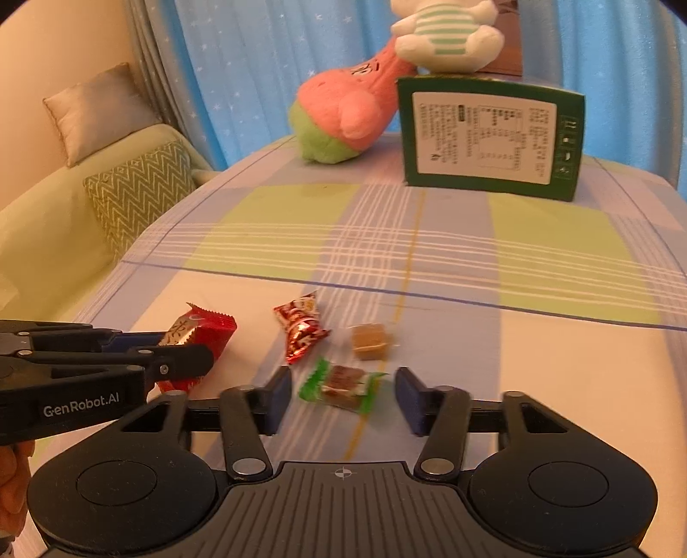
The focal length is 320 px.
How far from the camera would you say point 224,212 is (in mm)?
380

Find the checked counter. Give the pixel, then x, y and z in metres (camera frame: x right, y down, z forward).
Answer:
[558,386], at (0.128, 0.053, 0.154)

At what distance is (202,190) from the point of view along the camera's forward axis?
0.458 metres

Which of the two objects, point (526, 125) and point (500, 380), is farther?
point (526, 125)

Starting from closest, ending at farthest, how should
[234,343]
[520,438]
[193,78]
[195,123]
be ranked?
1. [520,438]
2. [234,343]
3. [193,78]
4. [195,123]

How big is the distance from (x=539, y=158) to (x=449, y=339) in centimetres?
23.6

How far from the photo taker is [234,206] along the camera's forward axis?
38.6 cm

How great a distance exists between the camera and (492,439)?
0.428 ft

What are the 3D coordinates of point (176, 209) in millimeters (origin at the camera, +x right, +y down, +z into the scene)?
(-246, -131, 423)

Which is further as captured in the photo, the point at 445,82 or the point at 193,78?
the point at 193,78

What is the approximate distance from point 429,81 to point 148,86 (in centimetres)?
138.6

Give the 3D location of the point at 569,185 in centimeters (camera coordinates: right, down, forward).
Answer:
(25.1, -12.3, 27.5)

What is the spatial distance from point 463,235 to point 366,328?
5.42 inches

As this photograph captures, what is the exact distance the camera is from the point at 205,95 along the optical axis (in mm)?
981

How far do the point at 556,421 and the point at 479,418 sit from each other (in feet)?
0.077

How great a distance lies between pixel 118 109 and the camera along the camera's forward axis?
0.915 meters

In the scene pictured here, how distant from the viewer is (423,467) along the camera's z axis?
0.057m

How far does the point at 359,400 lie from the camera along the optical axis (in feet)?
0.539
